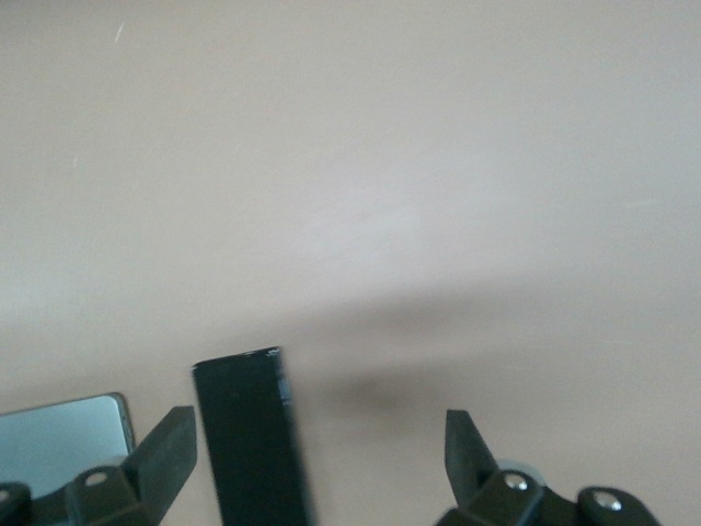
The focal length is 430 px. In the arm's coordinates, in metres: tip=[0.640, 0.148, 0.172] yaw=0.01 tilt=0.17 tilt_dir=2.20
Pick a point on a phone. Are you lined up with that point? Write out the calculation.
Phone: pixel (49, 443)
Where the gripper would land: (360, 346)
Error right in the picture ≈ -0.253 m
Error up in the picture ≈ -0.076 m
Picture right, in the arm's axes = (cos(yaw), sin(yaw)) = (cos(0.01), sin(0.01)) = (1.000, 0.010)
Picture up, in the arm's axes = (-sin(yaw), cos(yaw)) = (-0.010, 1.000)
Move = error right * picture right + error up * picture up = -0.253 * (1.000, 0.010) + (-0.076) * (-0.010, 1.000) = (-0.252, -0.079) m
New position = tip + move = (0.640, 0.148) + (-0.252, -0.079) = (0.388, 0.069) m
Length of the move = sqrt((-0.252)^2 + (-0.079)^2) = 0.264 m
Lined up (within 0.02 m)? 0.264 >= 0.02, so no
